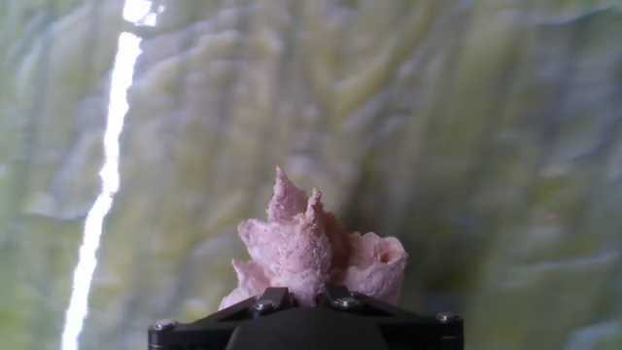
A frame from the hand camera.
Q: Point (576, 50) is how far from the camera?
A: 30.6 centimeters
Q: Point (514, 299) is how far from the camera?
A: 32.9 centimeters
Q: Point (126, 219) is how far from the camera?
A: 36.4 centimeters
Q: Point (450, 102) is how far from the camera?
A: 32.1 centimeters
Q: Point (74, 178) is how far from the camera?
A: 36.7 centimeters
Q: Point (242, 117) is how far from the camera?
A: 34.2 centimeters
